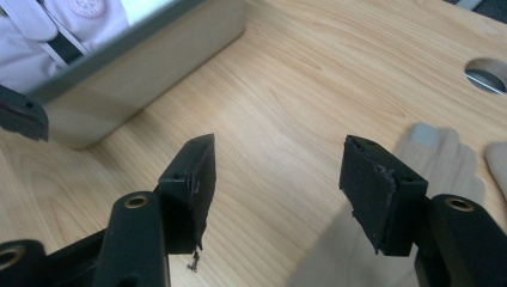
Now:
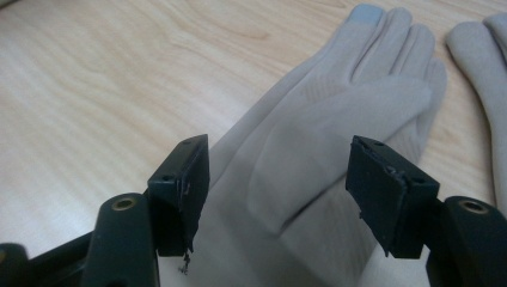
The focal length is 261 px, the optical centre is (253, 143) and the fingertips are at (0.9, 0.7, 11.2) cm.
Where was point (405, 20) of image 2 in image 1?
[454, 143]
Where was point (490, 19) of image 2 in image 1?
out of view
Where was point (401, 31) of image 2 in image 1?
[451, 155]
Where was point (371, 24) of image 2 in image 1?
[428, 147]
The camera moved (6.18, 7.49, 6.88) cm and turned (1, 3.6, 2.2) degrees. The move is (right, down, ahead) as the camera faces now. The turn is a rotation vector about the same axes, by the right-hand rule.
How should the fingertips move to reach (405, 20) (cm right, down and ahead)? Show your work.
Same point in image 1: (454, 143)
Lens distortion: small
Corrected for the turn = (454, 143) rotated by (-1, -3.6, -2.2) degrees = (429, 140)
Shift in y = 140 - 20 = 120 px
Pixels from centre = 140 - 143 = -3 px
Depth = (focal length · move down - pixels from centre · move ahead) / shift = (261 · 7.49 - (-3) · 6.88) / 120 = (1954.89 - (-20.64)) / 120 = 1975.53 / 120 = 16.5 cm
Right of the camera ≈ 9.8 cm
Down from the camera ≈ -7.8 cm
Offset = (right, down, depth) - fingertips = (9.8, -7.8, 16.5) - (0.9, 0.7, 11.2) = (8.9, -8.5, 5.3) cm
Between the fingers? no
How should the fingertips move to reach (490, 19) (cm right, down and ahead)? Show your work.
Same point in image 1: out of view, so can't triangulate
Depth ≈ 16.4 cm
Right of the camera = (x - centre x) · depth / focal length = (490 - 253) · 16.4 / 261 = 14.9 cm
Down from the camera = (y - centre y) · depth / focal length = (19 - 143) · 16.4 / 261 = -7.8 cm
Offset = (right, down, depth) - fingertips = (14.9, -7.8, 16.4) - (0.9, 0.7, 11.2) = (14.0, -8.5, 5.2) cm
Between the fingers? no
